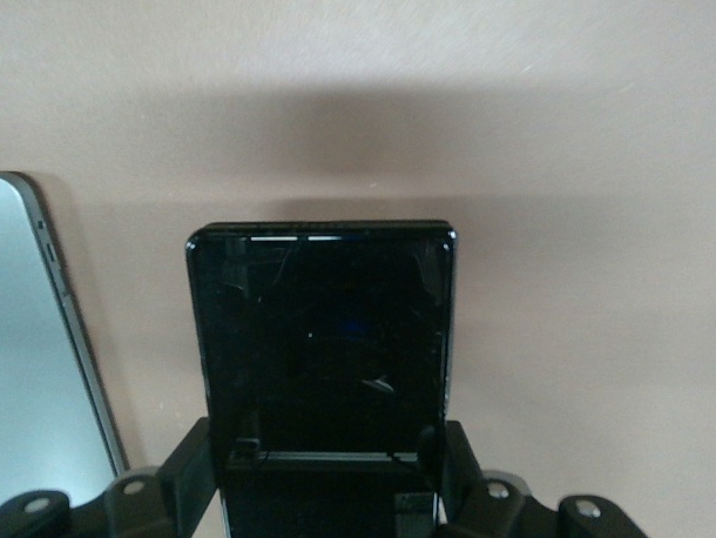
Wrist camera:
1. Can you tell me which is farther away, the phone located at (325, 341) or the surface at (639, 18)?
the surface at (639, 18)
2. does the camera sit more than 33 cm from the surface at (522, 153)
no
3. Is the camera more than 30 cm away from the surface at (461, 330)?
no
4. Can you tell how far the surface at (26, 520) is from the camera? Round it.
roughly 10 cm
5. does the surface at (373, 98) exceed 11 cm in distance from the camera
yes
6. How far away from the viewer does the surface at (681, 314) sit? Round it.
roughly 19 cm
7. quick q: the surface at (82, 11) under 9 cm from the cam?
no
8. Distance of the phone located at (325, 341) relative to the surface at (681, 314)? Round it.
roughly 16 cm
